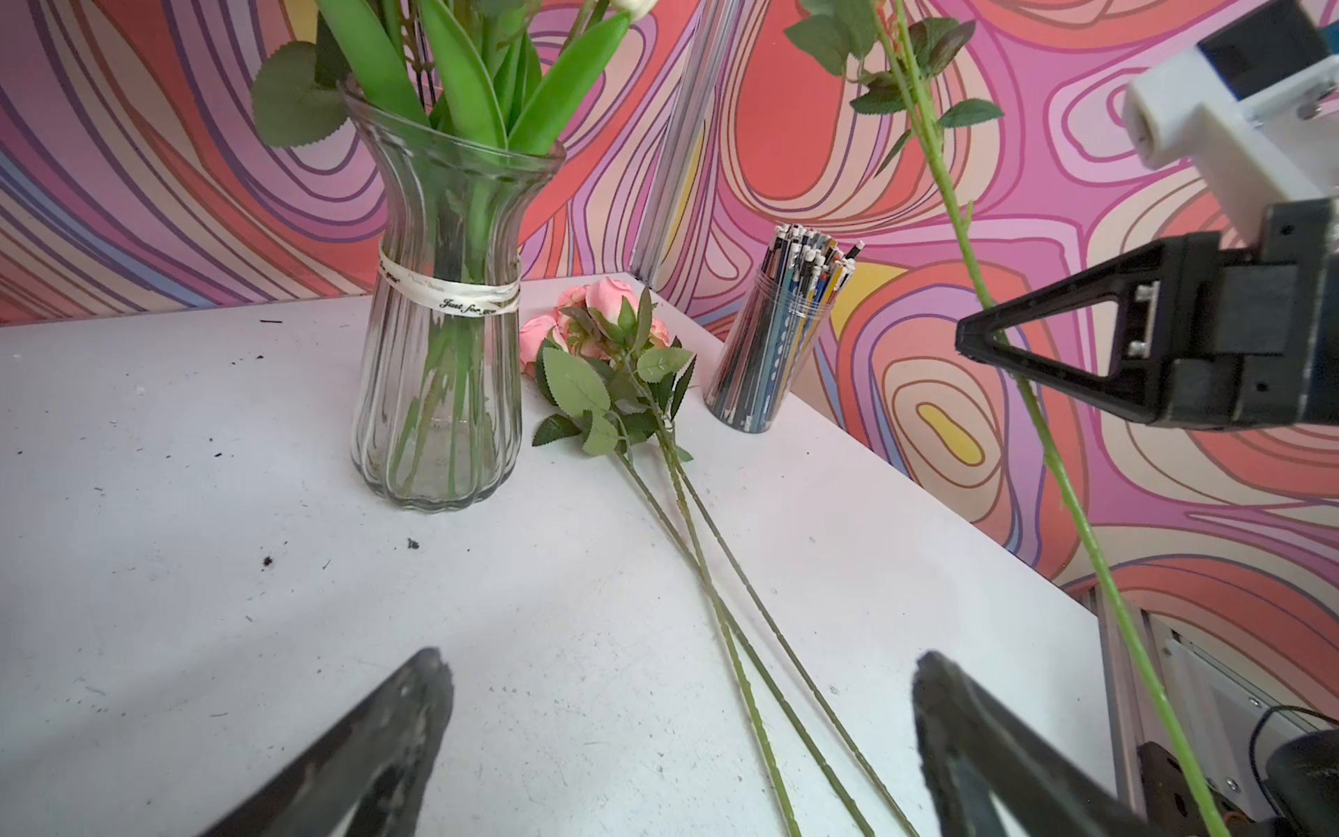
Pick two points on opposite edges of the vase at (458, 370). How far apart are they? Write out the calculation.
Physical size ~ 20.3 cm
Edges: (453, 136), (461, 507)
Apparent size = sqrt((461 - 453)**2 + (507 - 136)**2) = 371 px
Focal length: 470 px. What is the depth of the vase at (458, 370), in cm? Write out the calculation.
Distance from the camera = focal length * physical size / apparent size = 470 * 20.3 / 371 = 25.7 cm
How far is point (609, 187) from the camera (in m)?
0.67
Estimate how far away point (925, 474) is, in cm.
62.1
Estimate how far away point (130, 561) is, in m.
0.23
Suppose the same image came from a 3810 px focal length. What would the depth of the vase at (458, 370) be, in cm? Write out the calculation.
Distance from the camera = focal length * physical size / apparent size = 3810 * 20.3 / 371 = 208.5 cm
